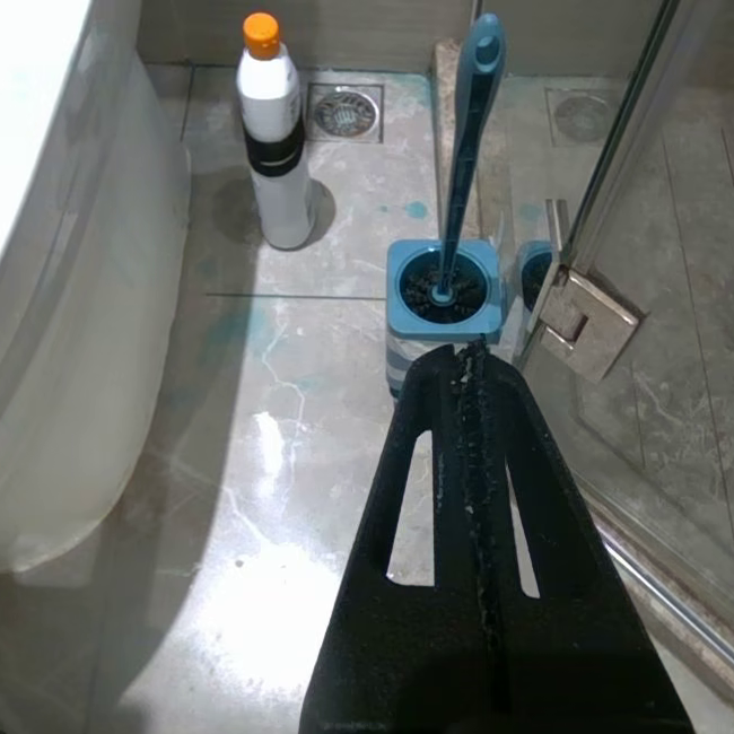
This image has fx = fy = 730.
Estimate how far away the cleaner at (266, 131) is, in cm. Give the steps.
Real size ≈ 5.8 cm
Endpoints: (245, 135), (304, 126)
Size in the image = √((304 − 245)² + (135 − 126)²) = 60 px
Distance = focal length × real size ÷ size in the image = 730 × 5.8 ÷ 60 = 70.6 cm
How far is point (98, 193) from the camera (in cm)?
51.9
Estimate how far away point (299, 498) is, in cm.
71.8
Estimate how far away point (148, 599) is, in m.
0.675
